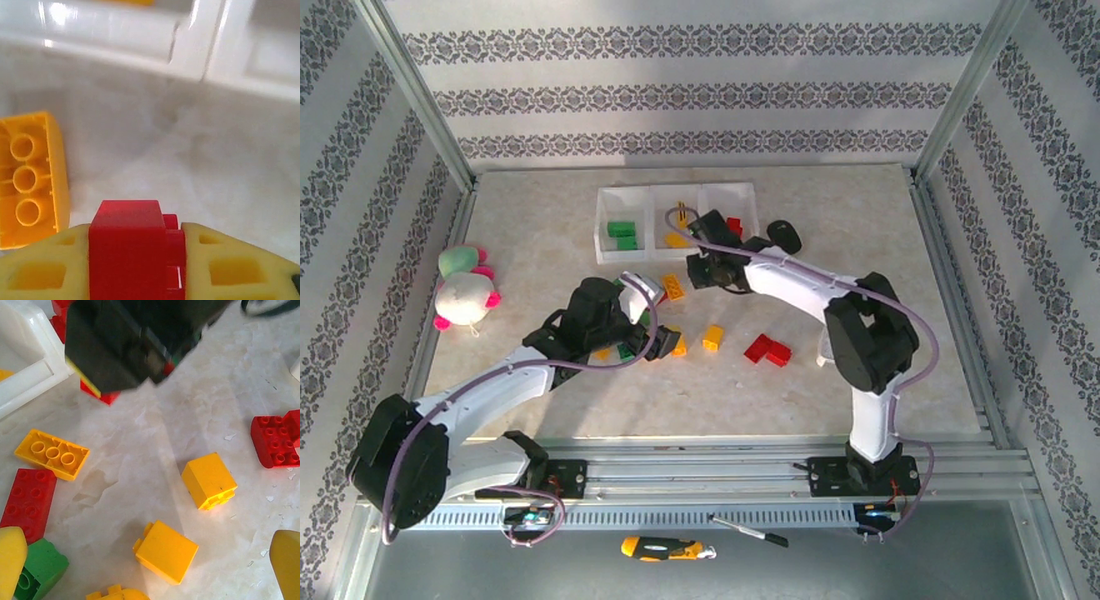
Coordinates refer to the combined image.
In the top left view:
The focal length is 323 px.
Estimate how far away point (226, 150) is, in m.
0.167
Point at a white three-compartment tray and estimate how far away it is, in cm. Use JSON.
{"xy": [193, 44], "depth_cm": 13.1}
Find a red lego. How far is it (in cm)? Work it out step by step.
Pixel: (129, 234)
Edges: (89, 256), (185, 256)
Size in the image = 185 - 89 = 96 px
True size ≈ 2.2 cm
Distance from the camera = focal length · true size / size in the image = 323 · 2.2 / 96 = 7.4 cm
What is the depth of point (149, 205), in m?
0.092
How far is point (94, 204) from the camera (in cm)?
17.3
